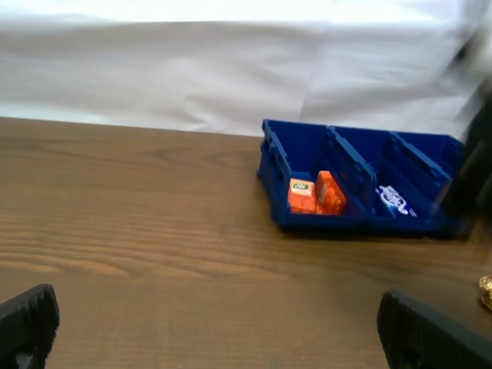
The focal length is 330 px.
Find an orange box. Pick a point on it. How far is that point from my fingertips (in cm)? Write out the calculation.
Where the fingertips would meet: pixel (211, 308), depth ≈ 9.6 cm
Orange box: pixel (331, 199), depth ≈ 39.1 cm
Ahead = object depth - fingertip depth = 39.1 - 9.6 = 29.5 cm
Right of the fingertips ≈ 14.2 cm
Down from the fingertips ≈ -1.9 cm
Straight-line distance = √(ahead² + right² + down²) = √(29.5² + 14.2² + (-1.9)²) = 32.8 cm
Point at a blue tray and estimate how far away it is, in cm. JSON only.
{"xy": [352, 157], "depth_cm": 39.9}
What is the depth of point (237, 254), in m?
0.352
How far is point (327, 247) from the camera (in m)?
0.377
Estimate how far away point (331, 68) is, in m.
0.551
